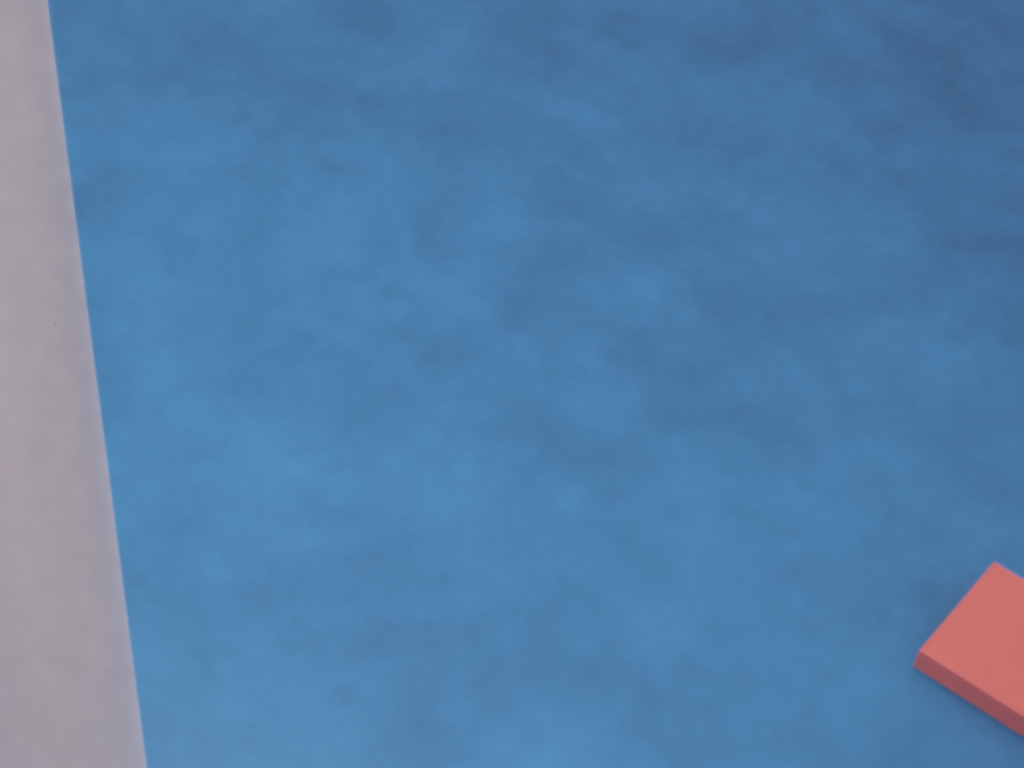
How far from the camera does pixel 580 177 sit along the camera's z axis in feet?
3.737

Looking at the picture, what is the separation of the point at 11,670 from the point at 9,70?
0.518 feet

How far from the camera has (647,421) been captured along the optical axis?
1.008 metres

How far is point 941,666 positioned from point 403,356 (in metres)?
0.304

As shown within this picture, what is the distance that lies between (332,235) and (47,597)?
63.4 centimetres

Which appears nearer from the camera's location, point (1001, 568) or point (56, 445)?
point (56, 445)

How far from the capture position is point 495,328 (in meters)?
1.043

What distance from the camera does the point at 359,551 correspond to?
926 mm

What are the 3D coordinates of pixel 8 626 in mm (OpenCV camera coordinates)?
(-113, 54, 456)

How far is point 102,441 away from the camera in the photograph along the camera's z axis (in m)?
0.461

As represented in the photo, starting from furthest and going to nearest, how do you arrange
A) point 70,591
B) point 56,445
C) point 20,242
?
point 70,591
point 56,445
point 20,242

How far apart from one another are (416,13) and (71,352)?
0.835 metres

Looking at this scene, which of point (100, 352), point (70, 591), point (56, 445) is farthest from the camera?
point (100, 352)

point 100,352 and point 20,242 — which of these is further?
point 100,352

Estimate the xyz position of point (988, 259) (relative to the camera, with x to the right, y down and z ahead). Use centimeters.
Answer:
(26.4, -6.9, 113.0)

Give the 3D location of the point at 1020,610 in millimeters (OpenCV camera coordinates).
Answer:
(231, 103, 928)

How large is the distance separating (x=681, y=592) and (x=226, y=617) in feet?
0.676

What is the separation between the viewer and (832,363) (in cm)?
105.4

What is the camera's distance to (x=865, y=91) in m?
1.231

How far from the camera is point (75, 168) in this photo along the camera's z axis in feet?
3.589

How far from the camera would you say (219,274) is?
3.437ft

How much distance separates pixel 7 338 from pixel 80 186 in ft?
2.292
